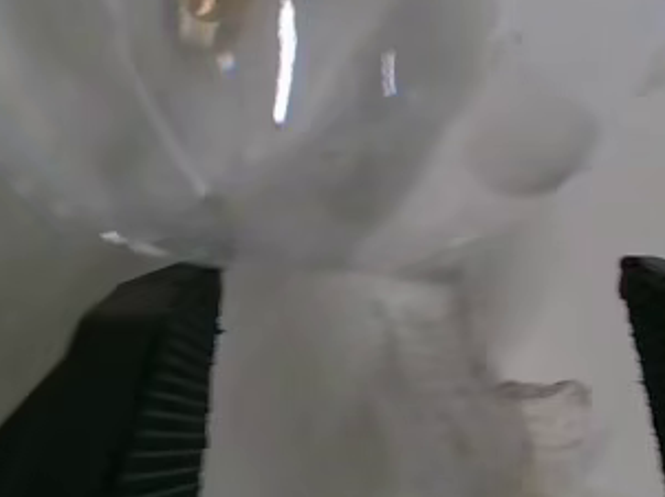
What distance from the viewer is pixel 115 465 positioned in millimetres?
65

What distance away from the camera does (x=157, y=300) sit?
83 mm

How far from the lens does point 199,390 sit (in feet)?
0.28

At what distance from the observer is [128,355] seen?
75 millimetres

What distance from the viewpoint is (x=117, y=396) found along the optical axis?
7.0 cm

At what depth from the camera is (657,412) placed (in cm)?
9.4

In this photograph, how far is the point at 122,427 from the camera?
0.221 ft
